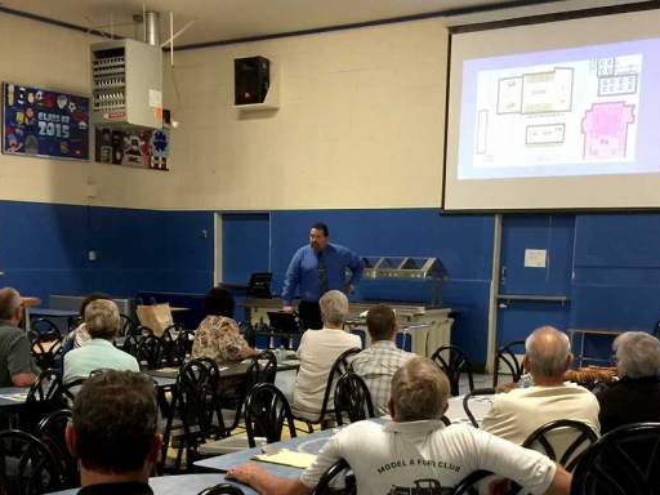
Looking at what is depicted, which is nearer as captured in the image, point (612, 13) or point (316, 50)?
point (612, 13)

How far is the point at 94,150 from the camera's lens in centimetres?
856

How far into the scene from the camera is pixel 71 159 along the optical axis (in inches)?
325

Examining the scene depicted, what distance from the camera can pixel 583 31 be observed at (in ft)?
22.4

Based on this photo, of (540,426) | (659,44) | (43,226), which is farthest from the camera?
(43,226)

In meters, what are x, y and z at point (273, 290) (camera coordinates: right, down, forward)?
(-0.76, 0.58, 8.64)

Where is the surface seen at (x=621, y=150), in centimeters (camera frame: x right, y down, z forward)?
(296, -99, 671)

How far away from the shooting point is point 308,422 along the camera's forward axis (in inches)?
154

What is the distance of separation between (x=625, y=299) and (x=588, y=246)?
64cm

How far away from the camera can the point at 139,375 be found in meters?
1.48

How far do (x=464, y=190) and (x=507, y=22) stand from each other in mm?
1881

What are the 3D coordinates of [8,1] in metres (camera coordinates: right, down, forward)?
(-3.73, -2.85, 7.30)

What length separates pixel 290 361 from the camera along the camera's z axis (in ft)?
15.0

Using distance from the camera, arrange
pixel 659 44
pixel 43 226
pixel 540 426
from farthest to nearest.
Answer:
pixel 43 226
pixel 659 44
pixel 540 426

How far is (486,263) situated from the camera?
740 cm

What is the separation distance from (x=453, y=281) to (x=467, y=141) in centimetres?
163

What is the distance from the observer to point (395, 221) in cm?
792

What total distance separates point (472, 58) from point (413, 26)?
2.85 feet

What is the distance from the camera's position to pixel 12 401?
3107 millimetres

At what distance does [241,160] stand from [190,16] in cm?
202

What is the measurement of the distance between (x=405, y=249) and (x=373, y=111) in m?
1.76

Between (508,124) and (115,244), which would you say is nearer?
(508,124)
